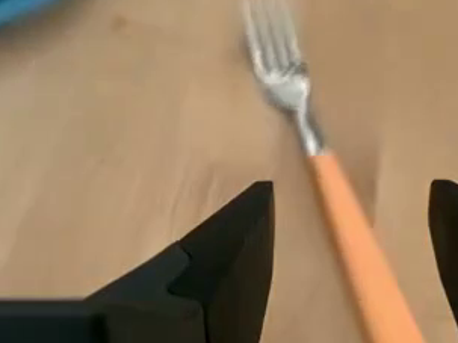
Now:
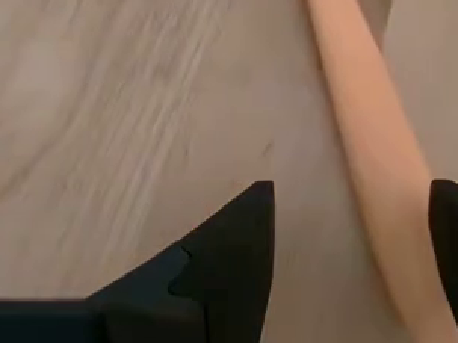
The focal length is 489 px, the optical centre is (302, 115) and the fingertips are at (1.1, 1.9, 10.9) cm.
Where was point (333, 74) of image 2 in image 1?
[344, 253]
